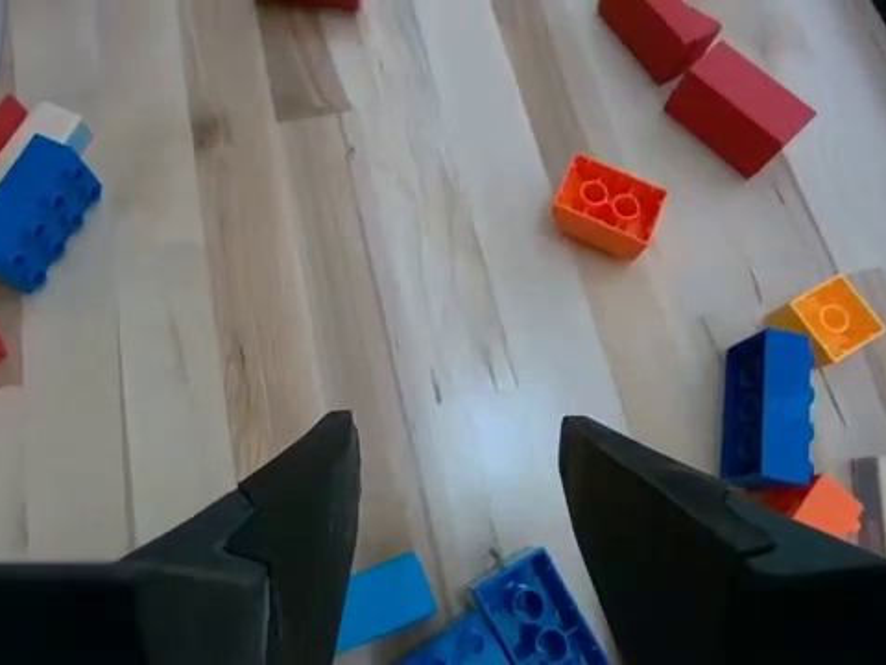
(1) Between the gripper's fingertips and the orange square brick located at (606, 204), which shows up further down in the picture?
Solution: the gripper's fingertips
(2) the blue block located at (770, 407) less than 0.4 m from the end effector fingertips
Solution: yes
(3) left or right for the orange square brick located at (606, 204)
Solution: right
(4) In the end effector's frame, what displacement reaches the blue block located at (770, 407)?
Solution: 0.14 m right, 0.06 m down, 0.12 m forward
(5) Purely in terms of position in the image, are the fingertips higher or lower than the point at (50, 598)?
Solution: higher
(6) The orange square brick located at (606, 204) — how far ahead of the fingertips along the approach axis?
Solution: ~0.19 m
